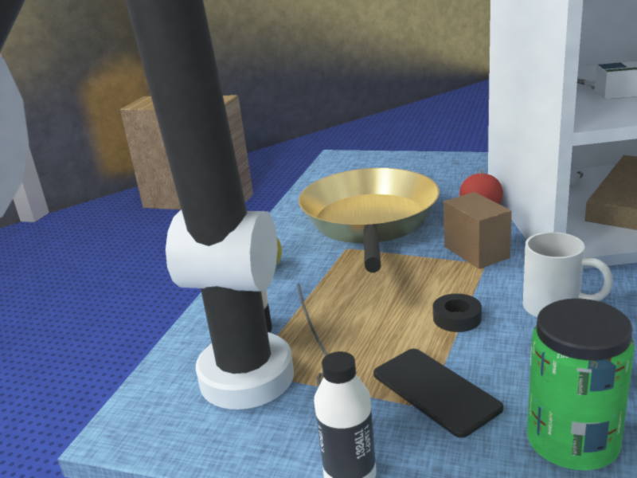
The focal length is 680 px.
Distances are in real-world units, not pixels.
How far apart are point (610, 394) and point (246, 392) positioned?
37.0cm

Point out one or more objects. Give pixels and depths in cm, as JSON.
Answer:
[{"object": "bottle", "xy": [344, 420], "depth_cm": 60.4}, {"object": "jar", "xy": [580, 382], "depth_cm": 59.0}, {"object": "mug", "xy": [557, 272], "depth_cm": 82.7}]

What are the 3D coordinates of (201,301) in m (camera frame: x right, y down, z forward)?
(-0.170, 0.091, 0.984)

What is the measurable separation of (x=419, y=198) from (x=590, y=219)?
11.42 inches

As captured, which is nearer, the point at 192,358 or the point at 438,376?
the point at 438,376

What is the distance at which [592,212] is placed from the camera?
1.037 m

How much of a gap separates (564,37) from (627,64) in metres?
0.229

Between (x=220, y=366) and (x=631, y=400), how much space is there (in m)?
0.445

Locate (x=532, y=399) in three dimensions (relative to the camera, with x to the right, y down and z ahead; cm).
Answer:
(20.3, 15.2, 64.5)

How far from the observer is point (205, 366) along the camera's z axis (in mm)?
784

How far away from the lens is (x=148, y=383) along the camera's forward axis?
0.824 m

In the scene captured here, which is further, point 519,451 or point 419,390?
point 419,390

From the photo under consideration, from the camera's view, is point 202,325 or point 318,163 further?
point 318,163

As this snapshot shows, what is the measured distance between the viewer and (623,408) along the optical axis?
61.6cm

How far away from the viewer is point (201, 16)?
59.0 cm

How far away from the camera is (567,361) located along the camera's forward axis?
1.933ft

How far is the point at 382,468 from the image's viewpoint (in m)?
0.667

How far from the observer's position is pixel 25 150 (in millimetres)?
306
